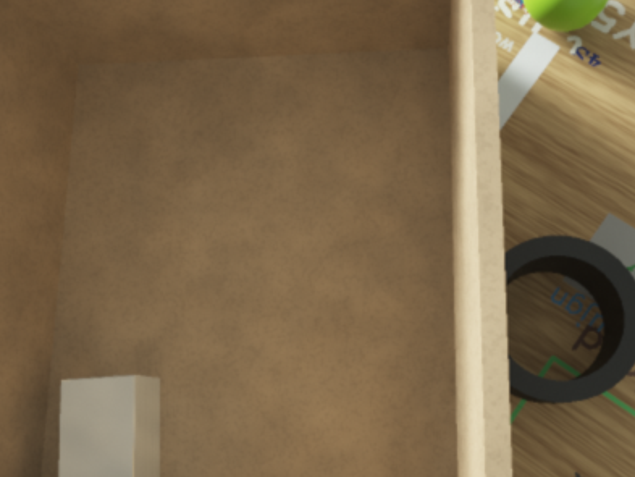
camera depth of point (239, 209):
478 mm.
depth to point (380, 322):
439 mm.
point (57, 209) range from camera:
490 mm.
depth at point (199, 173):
490 mm.
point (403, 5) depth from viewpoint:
439 mm.
